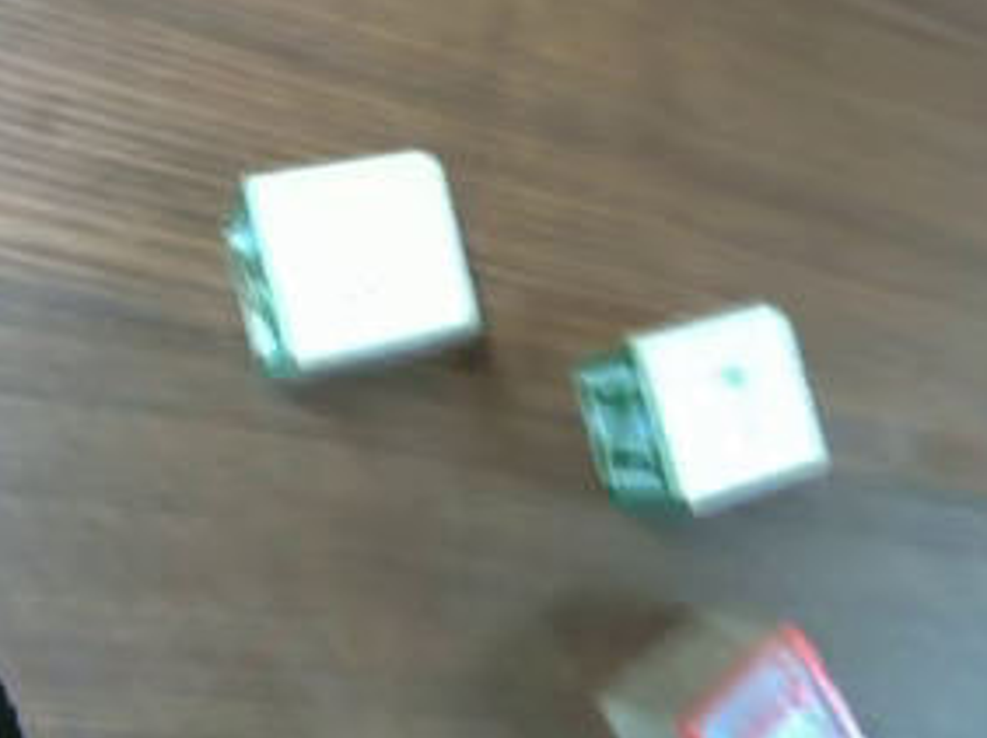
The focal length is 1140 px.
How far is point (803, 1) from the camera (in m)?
0.251
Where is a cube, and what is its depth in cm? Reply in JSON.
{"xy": [355, 285], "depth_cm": 17.5}
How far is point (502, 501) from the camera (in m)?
0.209
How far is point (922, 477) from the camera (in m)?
0.245
